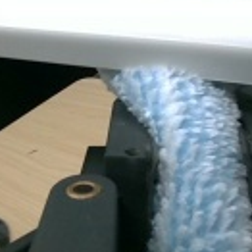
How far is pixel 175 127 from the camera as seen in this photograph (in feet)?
0.276

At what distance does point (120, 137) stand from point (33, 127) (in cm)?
62.8

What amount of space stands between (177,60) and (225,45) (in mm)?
11

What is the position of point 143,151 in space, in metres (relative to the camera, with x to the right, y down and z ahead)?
(0.003, 0.005, 0.078)

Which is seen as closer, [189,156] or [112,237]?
[112,237]

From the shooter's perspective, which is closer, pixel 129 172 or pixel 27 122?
pixel 129 172

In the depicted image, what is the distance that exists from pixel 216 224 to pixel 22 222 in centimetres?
45.4

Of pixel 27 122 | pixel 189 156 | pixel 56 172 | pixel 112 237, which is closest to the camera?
pixel 112 237

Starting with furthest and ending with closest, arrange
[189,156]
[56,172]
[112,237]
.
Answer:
[56,172] → [189,156] → [112,237]

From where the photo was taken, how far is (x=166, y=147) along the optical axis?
3.31 inches

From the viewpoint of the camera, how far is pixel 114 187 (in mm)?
73

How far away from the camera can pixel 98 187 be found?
73mm

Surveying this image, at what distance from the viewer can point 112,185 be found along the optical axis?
74 millimetres

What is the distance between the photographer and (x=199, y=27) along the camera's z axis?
86mm

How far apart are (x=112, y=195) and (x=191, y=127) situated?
23mm

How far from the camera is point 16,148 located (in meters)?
0.646

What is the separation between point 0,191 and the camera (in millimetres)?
562

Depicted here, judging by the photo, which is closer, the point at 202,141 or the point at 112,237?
the point at 112,237

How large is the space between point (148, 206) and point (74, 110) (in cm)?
63.7

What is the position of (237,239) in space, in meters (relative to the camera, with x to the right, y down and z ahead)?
(0.021, 0.021, 0.077)

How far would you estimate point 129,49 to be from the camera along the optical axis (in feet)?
0.295

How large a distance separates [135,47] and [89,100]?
0.642 m

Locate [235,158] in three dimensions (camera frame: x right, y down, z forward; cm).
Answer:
(2.2, 0.6, 8.3)
